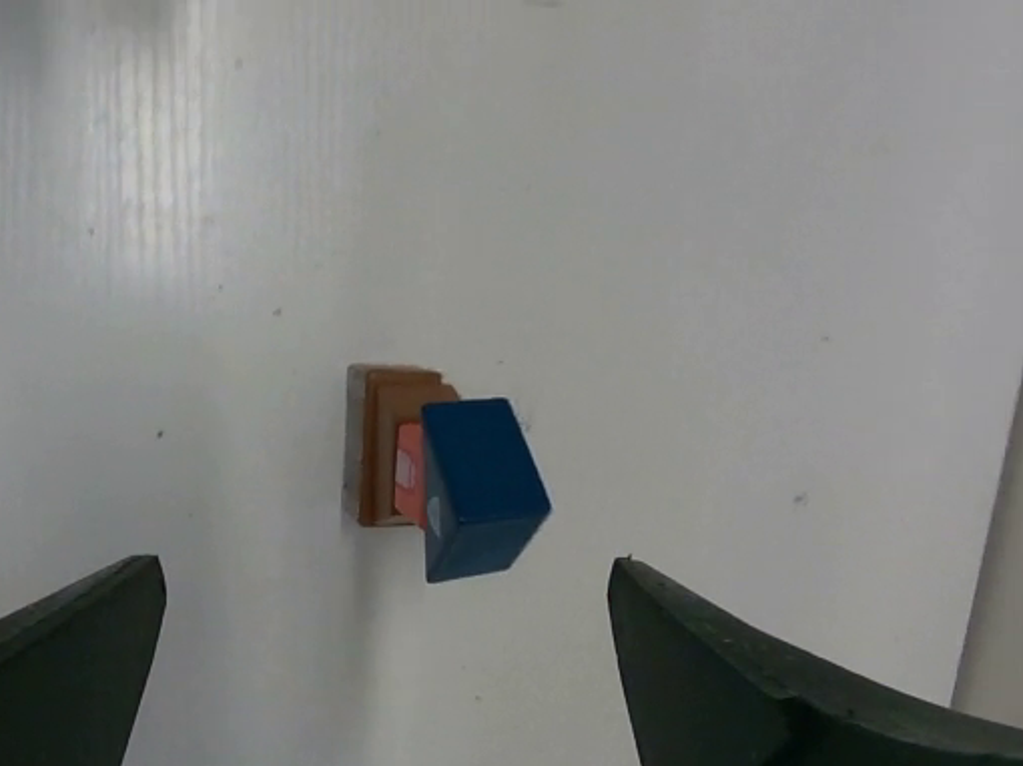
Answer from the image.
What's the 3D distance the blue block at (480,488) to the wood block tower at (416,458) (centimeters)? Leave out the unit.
3.2
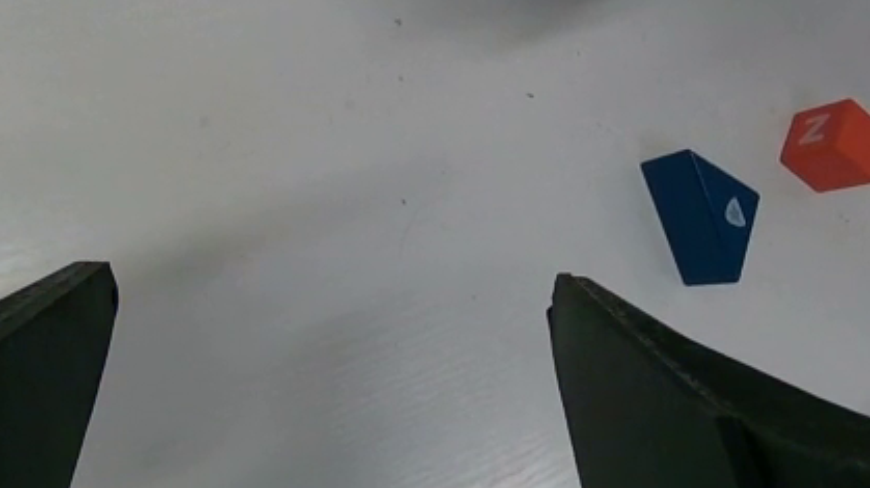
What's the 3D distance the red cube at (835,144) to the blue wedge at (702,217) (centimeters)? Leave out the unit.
8.4
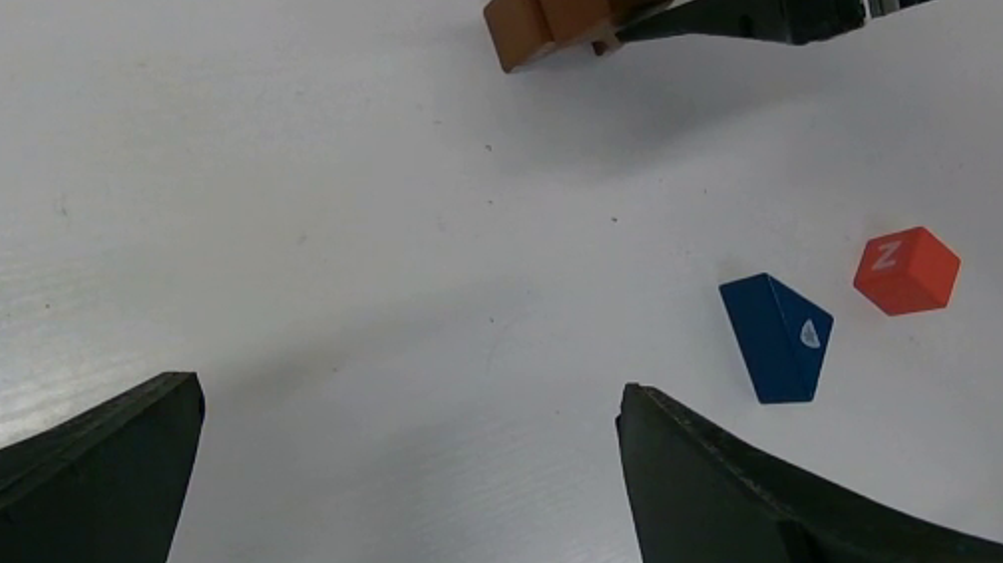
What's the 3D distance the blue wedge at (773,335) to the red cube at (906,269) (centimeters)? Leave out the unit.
8.4
